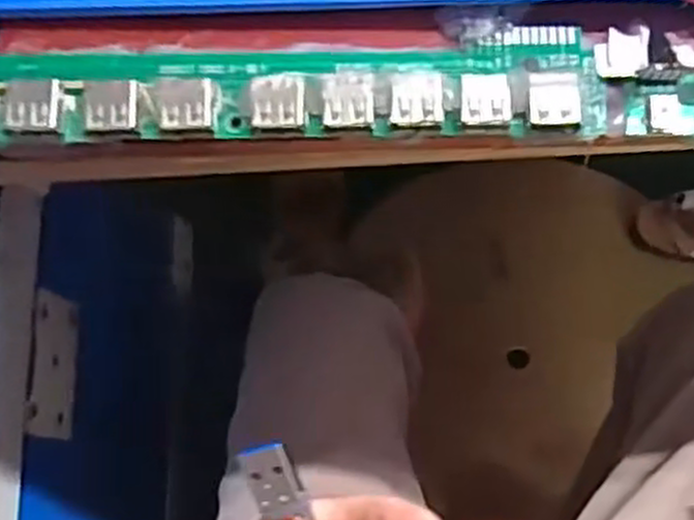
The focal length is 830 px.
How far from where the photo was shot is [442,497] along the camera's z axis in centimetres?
89.5

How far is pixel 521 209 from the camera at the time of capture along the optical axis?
0.935 meters

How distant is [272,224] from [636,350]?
46.6 cm

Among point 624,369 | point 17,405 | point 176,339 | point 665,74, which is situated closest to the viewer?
point 665,74

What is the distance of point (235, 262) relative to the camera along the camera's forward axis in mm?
921

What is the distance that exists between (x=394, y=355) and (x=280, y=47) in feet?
1.187

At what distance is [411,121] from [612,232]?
755mm

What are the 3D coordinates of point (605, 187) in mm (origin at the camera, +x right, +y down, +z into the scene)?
(299, -84, 923)

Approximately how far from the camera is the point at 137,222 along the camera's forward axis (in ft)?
2.304

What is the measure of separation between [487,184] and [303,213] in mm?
208

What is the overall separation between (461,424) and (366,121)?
741mm

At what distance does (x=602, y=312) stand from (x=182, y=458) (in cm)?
47.6

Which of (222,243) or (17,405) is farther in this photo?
(222,243)

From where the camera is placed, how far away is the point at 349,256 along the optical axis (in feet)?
3.258

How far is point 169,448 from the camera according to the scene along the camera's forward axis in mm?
726

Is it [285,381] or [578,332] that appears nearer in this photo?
[285,381]

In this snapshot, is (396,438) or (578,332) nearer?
(396,438)

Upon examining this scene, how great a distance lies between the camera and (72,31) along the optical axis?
251mm

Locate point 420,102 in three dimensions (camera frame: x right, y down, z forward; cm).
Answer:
(2.0, -4.1, 22.1)

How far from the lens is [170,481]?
2.382ft

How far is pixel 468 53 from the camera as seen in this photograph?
0.228 meters

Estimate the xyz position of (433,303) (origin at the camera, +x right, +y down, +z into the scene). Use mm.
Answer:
(102, 50, 940)

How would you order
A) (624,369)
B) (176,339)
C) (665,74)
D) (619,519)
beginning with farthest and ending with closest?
(176,339), (624,369), (619,519), (665,74)
